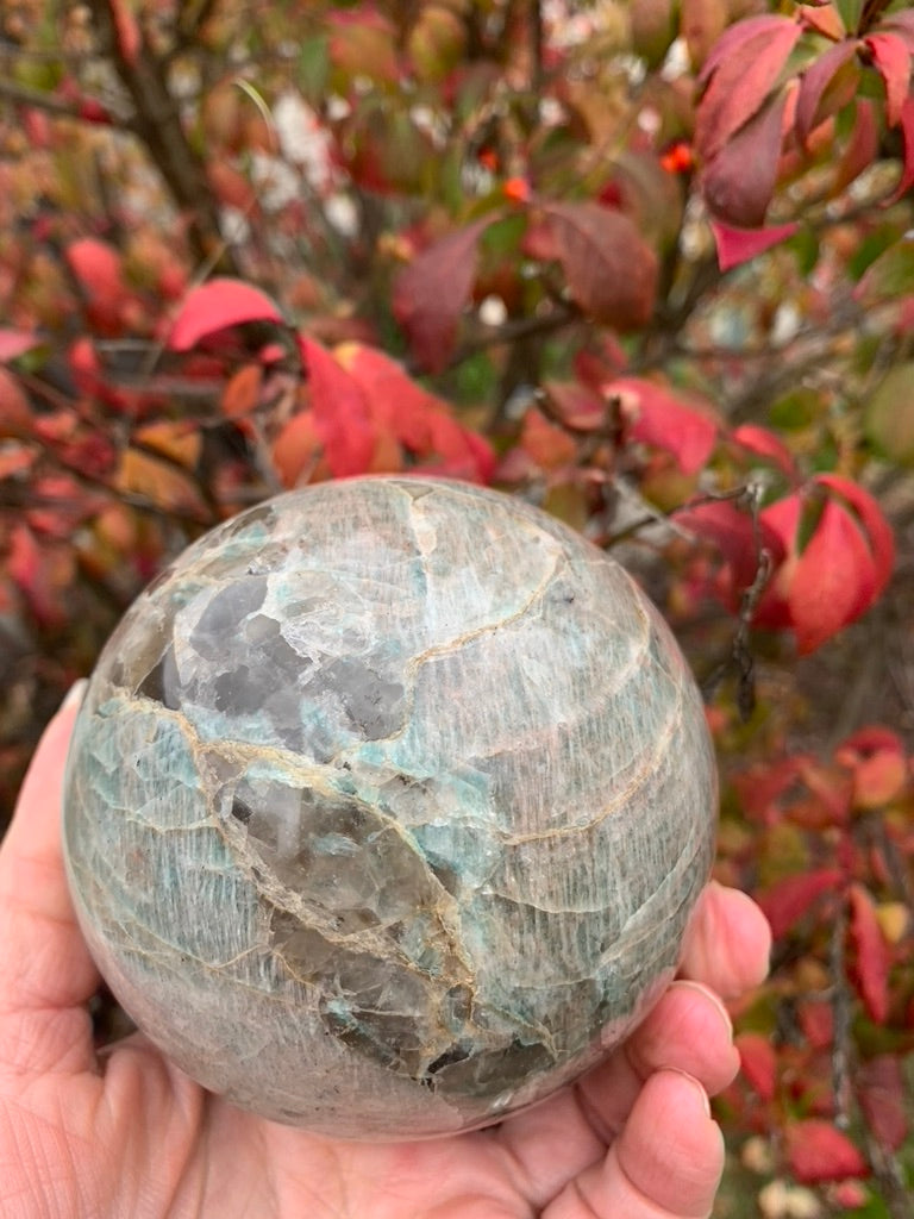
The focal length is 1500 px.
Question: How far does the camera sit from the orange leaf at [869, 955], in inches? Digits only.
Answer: 13.8

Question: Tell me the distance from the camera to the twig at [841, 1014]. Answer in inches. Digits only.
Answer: 13.9

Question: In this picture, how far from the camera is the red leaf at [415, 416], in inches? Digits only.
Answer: 13.3

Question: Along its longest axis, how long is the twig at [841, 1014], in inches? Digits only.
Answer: 2.1

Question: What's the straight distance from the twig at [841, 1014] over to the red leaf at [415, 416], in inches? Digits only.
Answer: 6.8

